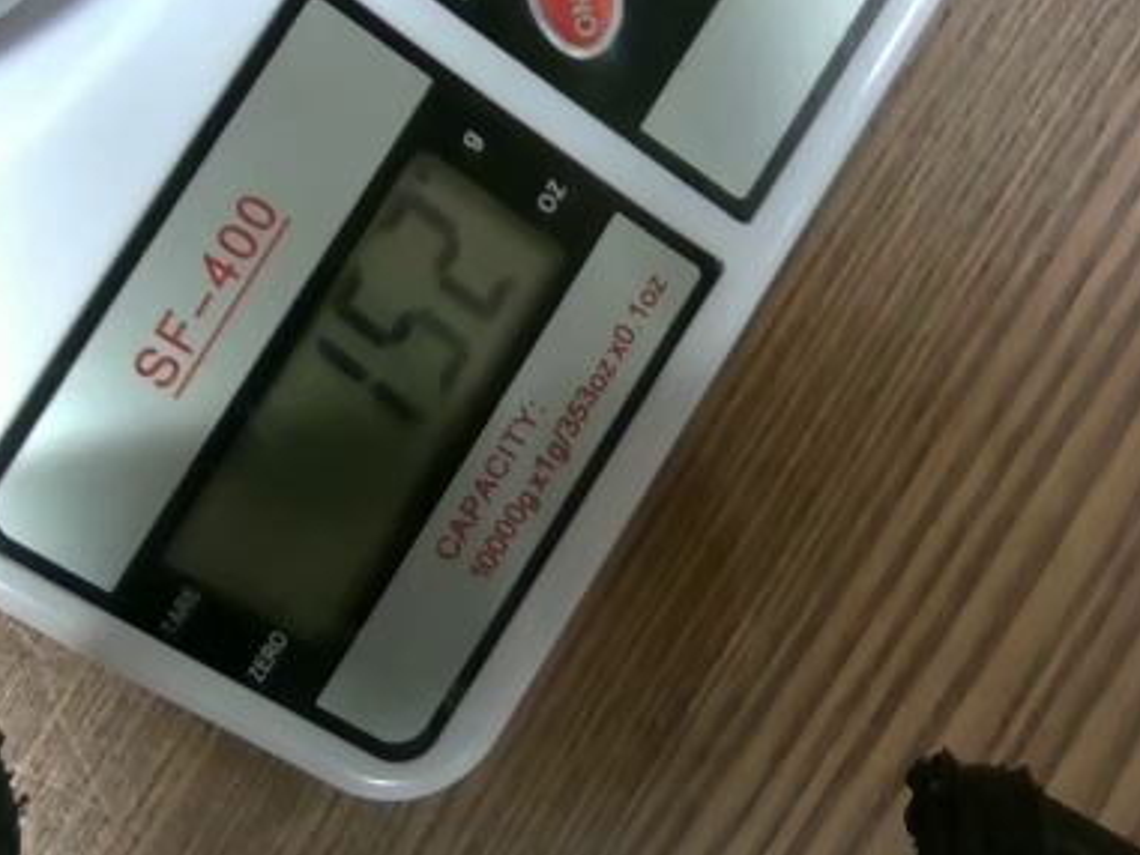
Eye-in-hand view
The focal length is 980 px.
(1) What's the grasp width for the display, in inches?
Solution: 0.8
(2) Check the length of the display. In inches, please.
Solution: 2.0
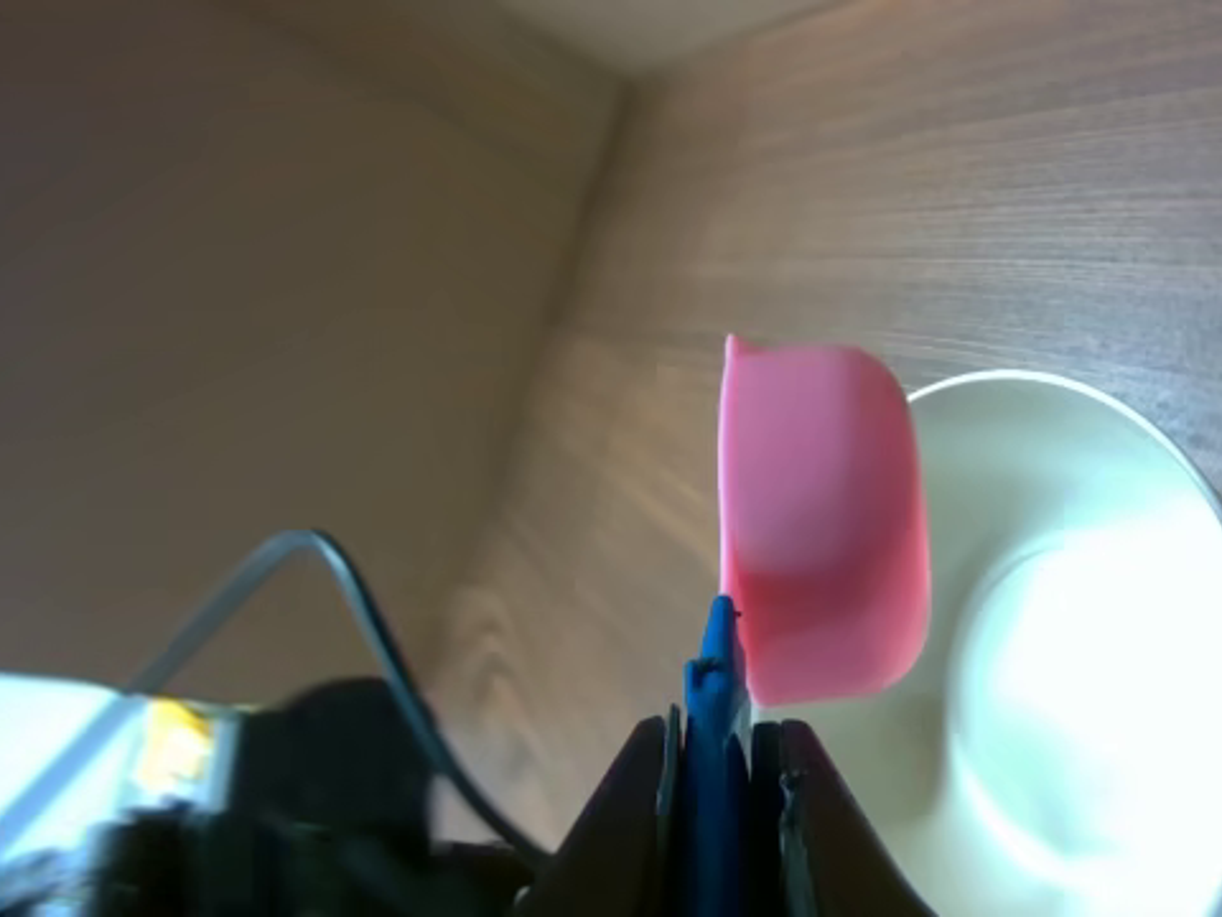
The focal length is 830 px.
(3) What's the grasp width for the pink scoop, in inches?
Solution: 1.3
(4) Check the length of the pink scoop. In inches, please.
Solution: 2.4
